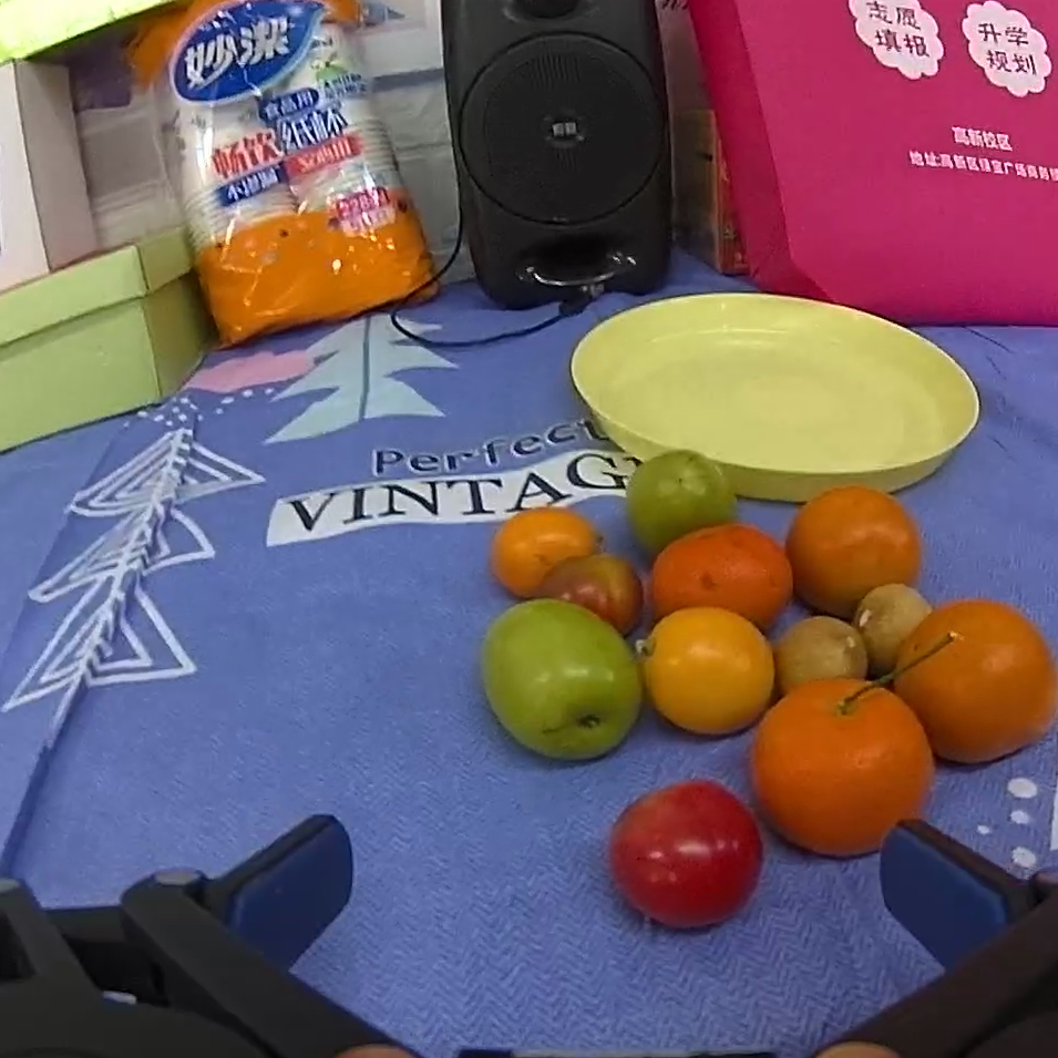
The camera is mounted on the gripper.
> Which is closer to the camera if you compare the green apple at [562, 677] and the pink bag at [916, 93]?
the green apple
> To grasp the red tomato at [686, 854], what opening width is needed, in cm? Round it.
3 centimetres
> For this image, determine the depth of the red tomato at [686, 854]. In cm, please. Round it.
16 centimetres
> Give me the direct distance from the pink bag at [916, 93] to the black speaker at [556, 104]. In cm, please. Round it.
21 centimetres
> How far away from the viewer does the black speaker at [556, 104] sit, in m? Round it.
0.41 metres
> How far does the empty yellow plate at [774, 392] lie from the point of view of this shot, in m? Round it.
0.38 metres
